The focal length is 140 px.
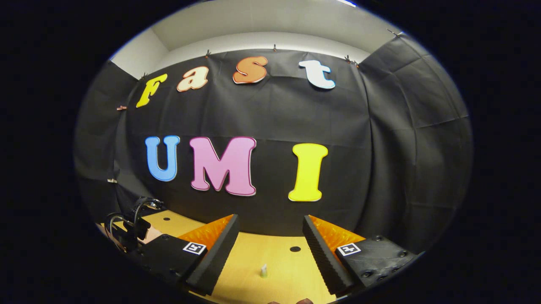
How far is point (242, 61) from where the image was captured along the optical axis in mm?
621

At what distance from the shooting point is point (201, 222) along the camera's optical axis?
2.361ft

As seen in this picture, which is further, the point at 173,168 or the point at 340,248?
the point at 173,168

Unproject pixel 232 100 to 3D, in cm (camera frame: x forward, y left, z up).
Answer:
(61.5, 19.9, 32.3)

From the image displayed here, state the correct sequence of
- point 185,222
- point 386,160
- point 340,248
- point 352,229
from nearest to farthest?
point 340,248 < point 386,160 < point 352,229 < point 185,222

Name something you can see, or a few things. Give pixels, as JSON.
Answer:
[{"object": "pink suitcase", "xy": [150, 235]}]

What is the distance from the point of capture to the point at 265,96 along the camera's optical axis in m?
0.606

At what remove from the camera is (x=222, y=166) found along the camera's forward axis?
0.608 metres

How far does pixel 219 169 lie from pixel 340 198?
2.043 feet

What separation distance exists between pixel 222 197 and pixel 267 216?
252 mm

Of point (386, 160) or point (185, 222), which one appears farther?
point (185, 222)

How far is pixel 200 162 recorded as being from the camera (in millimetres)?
613

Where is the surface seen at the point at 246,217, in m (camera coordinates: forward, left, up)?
(0.638, 0.131, -0.372)

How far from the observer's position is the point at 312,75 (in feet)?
1.937

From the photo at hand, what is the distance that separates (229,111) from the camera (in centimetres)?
61.1

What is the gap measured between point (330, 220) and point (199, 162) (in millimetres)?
770

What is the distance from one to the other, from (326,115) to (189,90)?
2.666ft

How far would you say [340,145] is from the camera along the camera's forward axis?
59.0 centimetres
